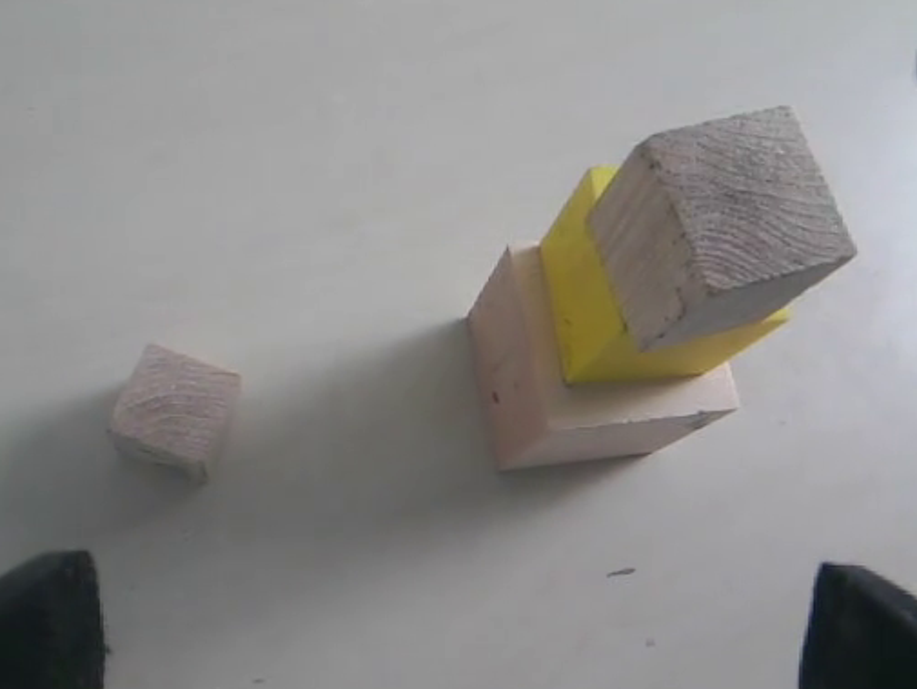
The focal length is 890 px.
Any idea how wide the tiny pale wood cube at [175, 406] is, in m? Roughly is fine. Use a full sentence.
To grasp the tiny pale wood cube at [175, 406], the gripper must open about 0.04 m.
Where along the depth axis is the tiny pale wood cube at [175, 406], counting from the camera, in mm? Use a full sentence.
Seen from the camera, the tiny pale wood cube at [175, 406] lies at a depth of 347 mm.
